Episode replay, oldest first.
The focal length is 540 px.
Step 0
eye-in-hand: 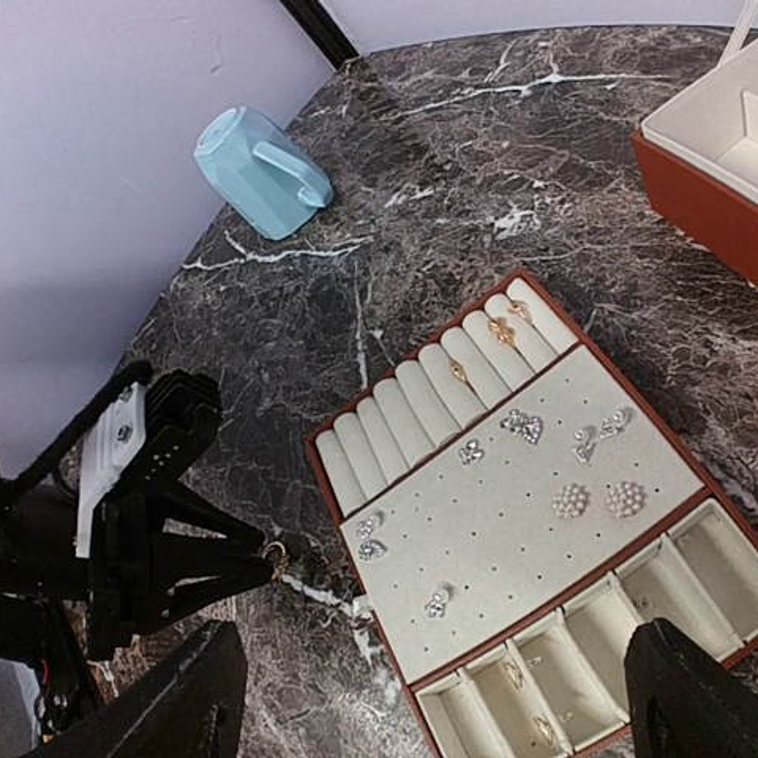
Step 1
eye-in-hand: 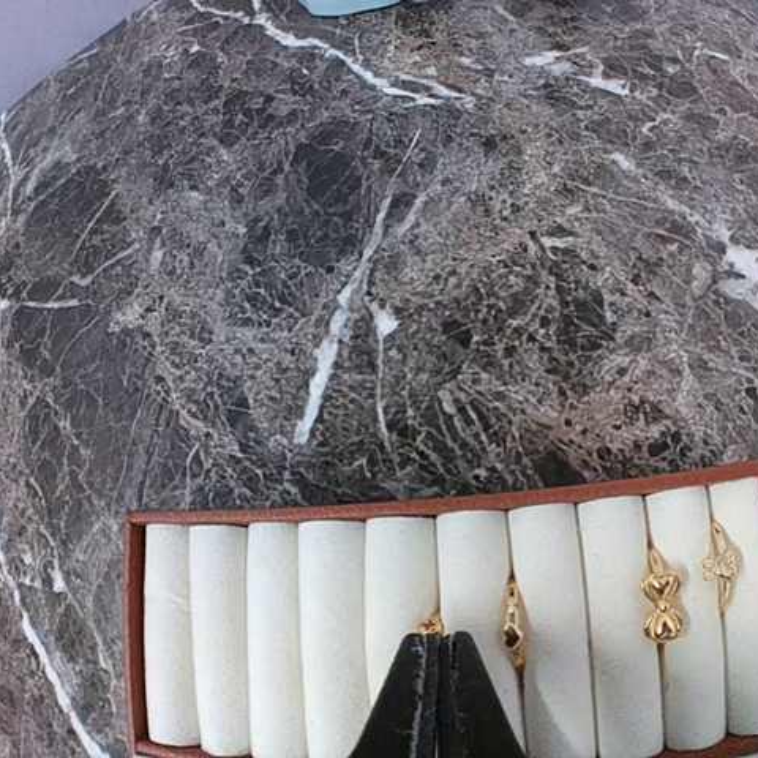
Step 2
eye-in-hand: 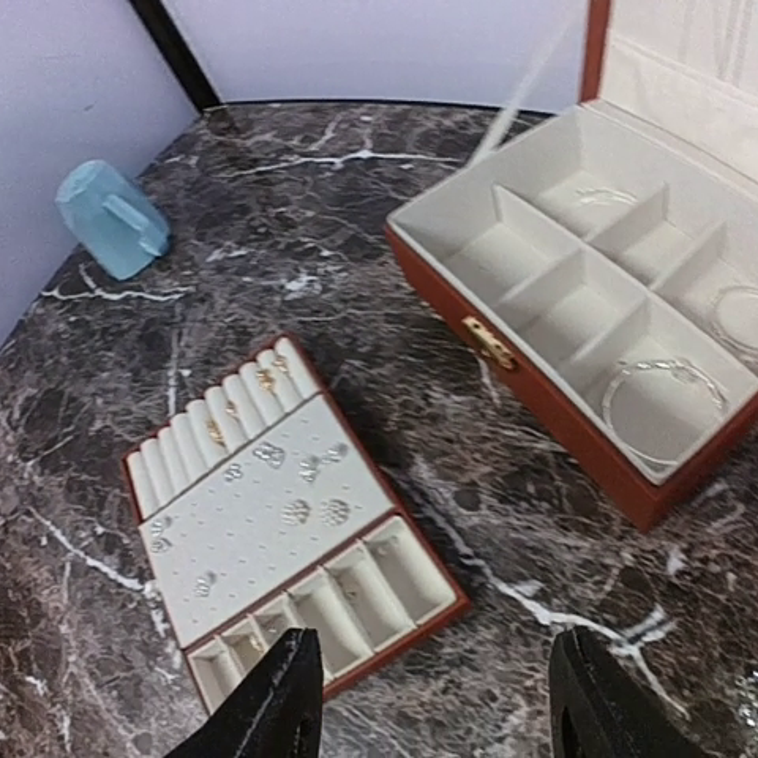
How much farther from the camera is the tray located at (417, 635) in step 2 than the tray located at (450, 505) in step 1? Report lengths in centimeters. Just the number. 12.6
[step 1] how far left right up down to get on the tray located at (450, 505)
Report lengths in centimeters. 0.3 right, 1.8 up
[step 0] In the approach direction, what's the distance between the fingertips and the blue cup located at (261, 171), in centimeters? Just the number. 38.0
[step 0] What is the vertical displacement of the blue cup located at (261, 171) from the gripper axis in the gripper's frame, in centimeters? 6.6 up
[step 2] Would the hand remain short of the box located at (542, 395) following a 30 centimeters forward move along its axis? No
